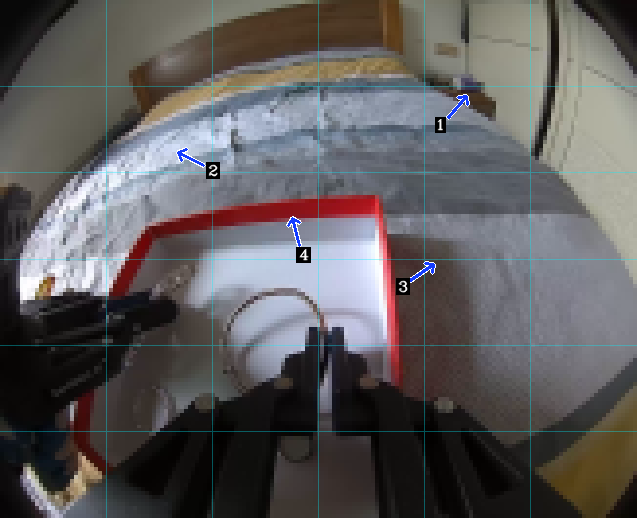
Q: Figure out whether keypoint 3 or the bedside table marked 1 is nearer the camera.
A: Keypoint 3
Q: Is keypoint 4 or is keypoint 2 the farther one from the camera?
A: Keypoint 2
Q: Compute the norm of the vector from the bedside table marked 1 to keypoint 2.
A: 142.9 cm
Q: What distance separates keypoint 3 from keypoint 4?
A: 10.3 cm
